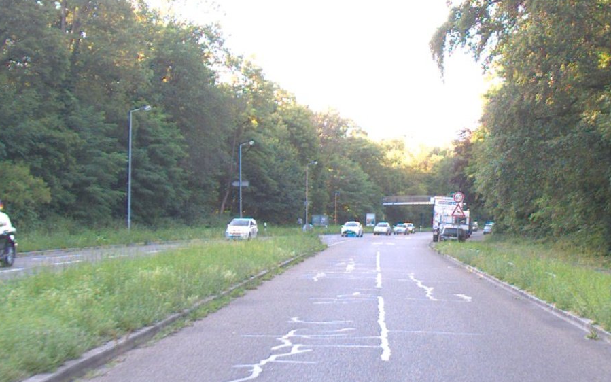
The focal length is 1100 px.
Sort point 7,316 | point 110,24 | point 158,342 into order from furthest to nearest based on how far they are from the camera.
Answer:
point 110,24 → point 158,342 → point 7,316

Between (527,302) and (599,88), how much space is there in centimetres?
2269

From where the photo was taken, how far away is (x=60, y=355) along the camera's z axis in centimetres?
1068

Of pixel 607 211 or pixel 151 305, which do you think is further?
pixel 607 211

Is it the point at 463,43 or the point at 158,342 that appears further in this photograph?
the point at 463,43

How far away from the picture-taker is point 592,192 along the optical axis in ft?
154

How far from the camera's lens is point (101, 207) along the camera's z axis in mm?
70680

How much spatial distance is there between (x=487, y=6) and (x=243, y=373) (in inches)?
1364

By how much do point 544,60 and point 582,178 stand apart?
7.73 meters

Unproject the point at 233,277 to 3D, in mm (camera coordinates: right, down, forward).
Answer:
(-1537, 1771, 23742)

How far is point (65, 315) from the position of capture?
13240 millimetres

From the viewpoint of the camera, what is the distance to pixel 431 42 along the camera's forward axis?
43.4 m

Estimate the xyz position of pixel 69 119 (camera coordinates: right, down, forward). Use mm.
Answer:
(-15877, -4598, 75532)

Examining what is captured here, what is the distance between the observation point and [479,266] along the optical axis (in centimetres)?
3401

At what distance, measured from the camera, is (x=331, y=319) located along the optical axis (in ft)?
54.8

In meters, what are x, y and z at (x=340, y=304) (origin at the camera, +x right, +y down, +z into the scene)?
(0.64, 1.93, 19.53)

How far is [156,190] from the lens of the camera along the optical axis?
8073 cm

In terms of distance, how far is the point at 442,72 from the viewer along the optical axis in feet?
145

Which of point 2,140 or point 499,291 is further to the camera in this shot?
point 2,140

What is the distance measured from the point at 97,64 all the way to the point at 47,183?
2042cm

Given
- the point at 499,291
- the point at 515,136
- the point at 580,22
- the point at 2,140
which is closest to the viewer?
the point at 499,291

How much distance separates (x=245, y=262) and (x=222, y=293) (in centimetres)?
841

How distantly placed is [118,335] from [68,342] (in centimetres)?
214
